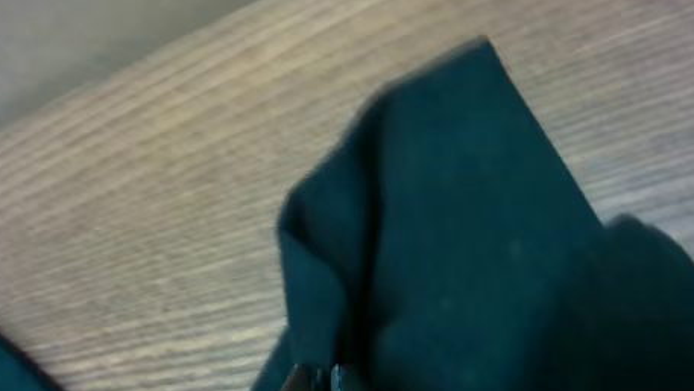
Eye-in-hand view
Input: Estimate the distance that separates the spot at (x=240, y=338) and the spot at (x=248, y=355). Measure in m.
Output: approximately 0.006 metres
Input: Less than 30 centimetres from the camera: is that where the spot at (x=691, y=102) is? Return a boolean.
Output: true
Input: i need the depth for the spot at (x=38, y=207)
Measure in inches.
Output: approximately 7.9 inches
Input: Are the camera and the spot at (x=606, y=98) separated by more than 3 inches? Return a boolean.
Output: true
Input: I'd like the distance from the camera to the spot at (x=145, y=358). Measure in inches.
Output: approximately 5.9 inches
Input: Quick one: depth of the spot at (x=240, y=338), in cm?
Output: approximately 14.1 centimetres
